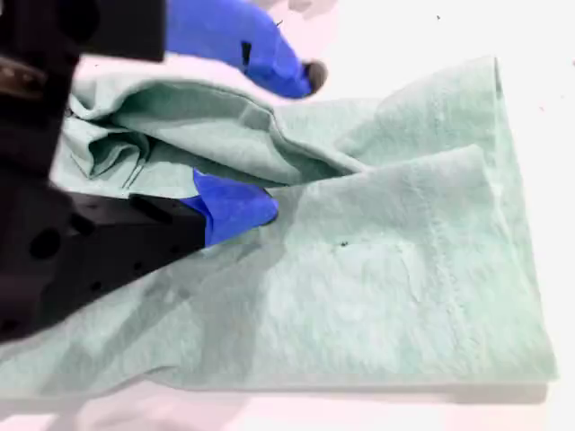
The camera sees the point at (297,17) at a depth of 30.7 centimetres.
From where the picture was taken, the point at (548,265) is about 14.6 centimetres away.
The distance from the camera to the point at (123,417) is 14.1 centimetres.
The point at (546,289) lies at roughly 14.1 centimetres from the camera.
Along the camera's viewing axis, the point at (198,417) is 14.1 centimetres out.
The camera's distance to the point at (344,38) comes out to 27.4 centimetres.
